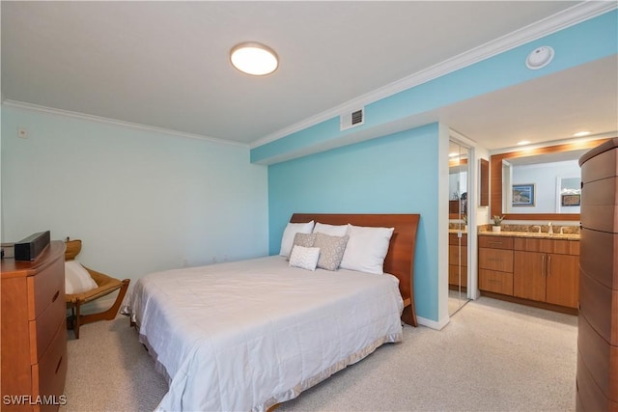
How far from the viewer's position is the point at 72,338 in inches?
97.1

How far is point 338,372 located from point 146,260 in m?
2.98

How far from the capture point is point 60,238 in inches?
119

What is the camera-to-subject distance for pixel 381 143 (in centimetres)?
306

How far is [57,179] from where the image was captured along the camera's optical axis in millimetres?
3012

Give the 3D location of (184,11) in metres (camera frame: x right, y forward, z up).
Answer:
(-0.73, 1.53, 1.15)

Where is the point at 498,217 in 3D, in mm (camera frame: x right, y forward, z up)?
(2703, 3709, -165)

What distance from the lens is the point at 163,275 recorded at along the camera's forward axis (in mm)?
2488

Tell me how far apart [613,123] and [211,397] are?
4.14 m

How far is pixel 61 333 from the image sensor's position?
166cm

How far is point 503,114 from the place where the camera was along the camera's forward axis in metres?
2.36

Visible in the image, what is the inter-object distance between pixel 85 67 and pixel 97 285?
2155 mm

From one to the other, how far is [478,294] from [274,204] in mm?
3412

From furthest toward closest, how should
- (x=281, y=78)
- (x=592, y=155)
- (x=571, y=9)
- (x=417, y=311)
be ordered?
(x=417, y=311)
(x=281, y=78)
(x=571, y=9)
(x=592, y=155)

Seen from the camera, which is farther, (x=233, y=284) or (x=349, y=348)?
(x=233, y=284)

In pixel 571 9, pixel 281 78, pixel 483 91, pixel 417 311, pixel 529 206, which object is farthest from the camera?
pixel 529 206

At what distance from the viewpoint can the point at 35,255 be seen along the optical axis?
130 cm

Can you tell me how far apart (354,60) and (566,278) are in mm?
3316

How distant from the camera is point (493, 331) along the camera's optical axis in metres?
2.57

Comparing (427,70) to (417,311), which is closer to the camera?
(427,70)

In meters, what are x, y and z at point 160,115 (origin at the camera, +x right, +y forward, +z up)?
(-1.78, 3.13, 1.09)

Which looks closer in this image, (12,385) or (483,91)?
(12,385)

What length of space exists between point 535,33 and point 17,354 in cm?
324
